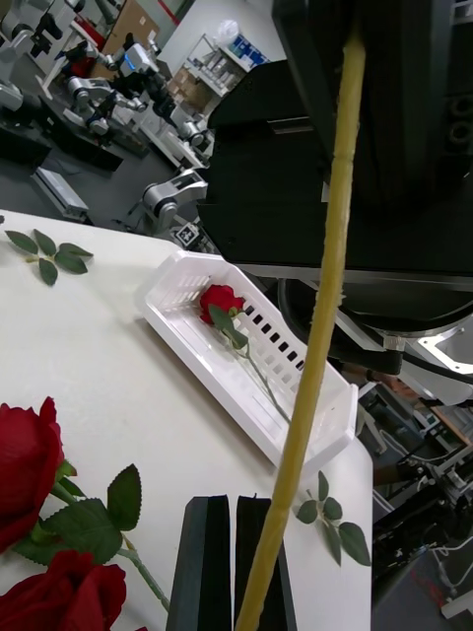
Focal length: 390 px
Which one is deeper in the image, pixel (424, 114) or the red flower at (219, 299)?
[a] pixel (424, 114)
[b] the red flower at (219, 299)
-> b
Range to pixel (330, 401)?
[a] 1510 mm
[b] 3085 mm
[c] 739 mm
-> c
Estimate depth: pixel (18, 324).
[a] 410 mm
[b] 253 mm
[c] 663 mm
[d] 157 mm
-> a
